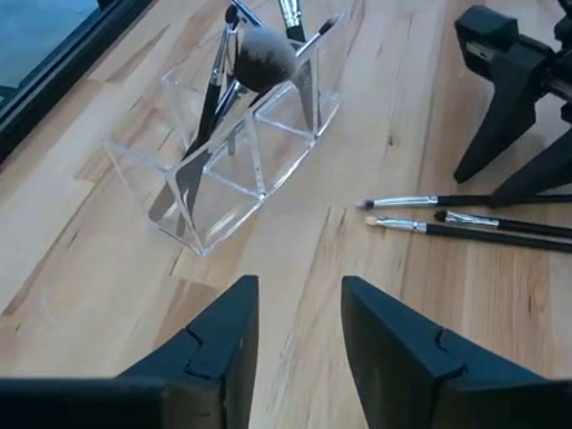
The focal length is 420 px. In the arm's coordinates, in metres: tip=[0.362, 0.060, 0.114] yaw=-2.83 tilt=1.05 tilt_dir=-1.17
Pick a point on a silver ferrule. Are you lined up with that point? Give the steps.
Silver ferrule: pixel (458, 219)
Spot straight below the gripper: (324, 423)
Offset right in the picture ≈ 0.094 m
Offset up in the picture ≈ 0.114 m
Picture right, in the arm's axes = (cos(yaw), sin(yaw)) = (cos(-2.83), sin(-2.83)) = (-0.952, -0.307)
Picture up, in the arm's axes = (-sin(yaw), cos(yaw)) = (0.307, -0.952)
Move = offset right × picture right + offset up × picture up = 0.094 × (-0.952, -0.307) + 0.114 × (0.307, -0.952) = (-0.054, -0.137) m
New position = tip + move = (0.362, 0.060) + (-0.054, -0.137) = (0.308, -0.077) m
Distance to move = √((-0.054)² + (-0.137)²) = 0.147 m
Lined up (within 0.02 m)? 0.147 ≥ 0.02, so no
